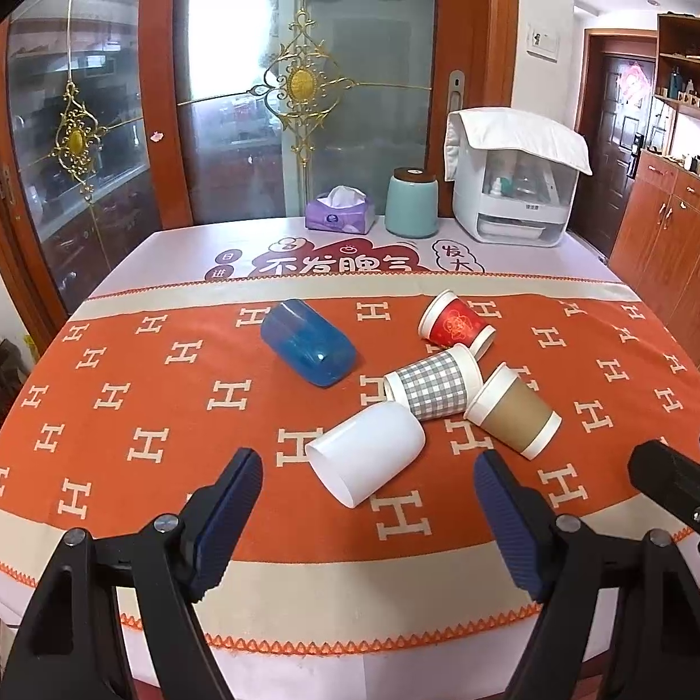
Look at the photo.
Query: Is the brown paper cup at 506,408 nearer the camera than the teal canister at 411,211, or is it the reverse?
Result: It's the brown paper cup.
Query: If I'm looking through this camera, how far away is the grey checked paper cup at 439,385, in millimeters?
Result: About 329 mm.
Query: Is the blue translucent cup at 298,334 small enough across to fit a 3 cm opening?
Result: No.
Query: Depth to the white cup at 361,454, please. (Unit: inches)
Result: Around 10.9 in.
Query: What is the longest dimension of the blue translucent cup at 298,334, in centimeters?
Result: close to 11.8 cm
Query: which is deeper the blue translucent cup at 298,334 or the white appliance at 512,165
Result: I'd go with the white appliance.
